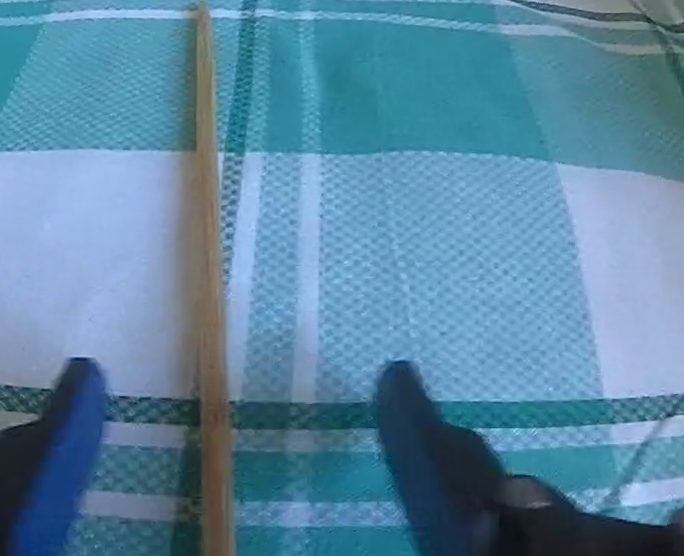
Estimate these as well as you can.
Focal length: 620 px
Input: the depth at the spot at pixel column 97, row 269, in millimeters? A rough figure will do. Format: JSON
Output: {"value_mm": 147}
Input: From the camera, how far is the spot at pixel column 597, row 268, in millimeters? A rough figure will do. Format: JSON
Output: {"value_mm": 164}
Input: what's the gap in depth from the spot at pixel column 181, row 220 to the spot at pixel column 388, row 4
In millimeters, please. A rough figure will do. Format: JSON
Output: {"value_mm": 65}
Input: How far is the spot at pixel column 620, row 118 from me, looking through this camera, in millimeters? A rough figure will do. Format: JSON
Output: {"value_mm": 199}
